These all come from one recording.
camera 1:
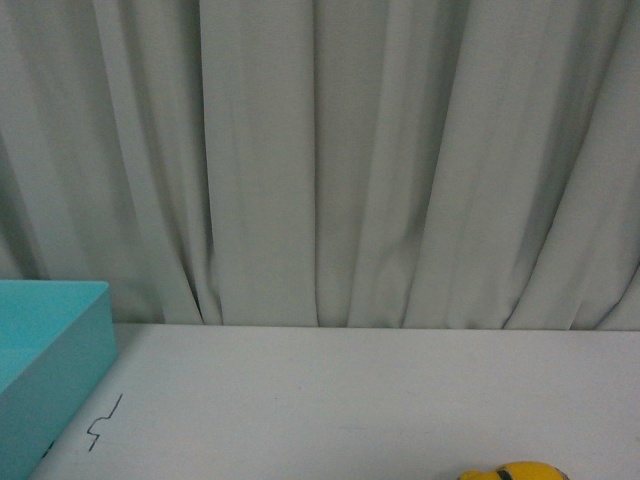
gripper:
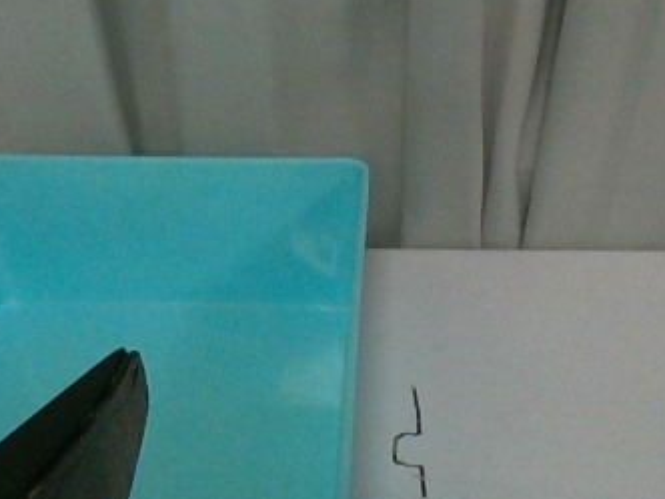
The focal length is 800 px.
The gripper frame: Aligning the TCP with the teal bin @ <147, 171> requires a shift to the left.
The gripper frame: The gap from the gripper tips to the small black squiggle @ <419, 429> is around thirty-four centimetres.
